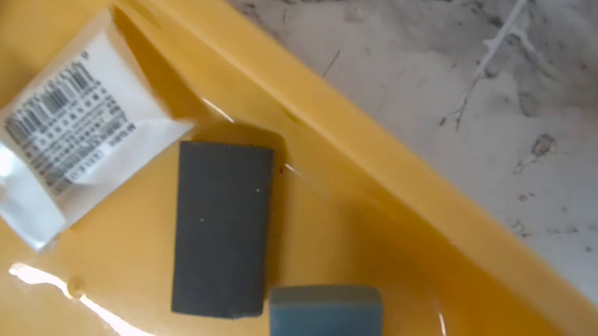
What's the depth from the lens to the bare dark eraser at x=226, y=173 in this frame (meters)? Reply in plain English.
The bare dark eraser at x=226, y=173 is at a depth of 0.110m.
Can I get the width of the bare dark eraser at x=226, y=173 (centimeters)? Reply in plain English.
A grasp on the bare dark eraser at x=226, y=173 requires a jaw opening of about 2.4cm.
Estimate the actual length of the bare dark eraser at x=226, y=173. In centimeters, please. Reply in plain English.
The length of the bare dark eraser at x=226, y=173 is about 4.4cm.
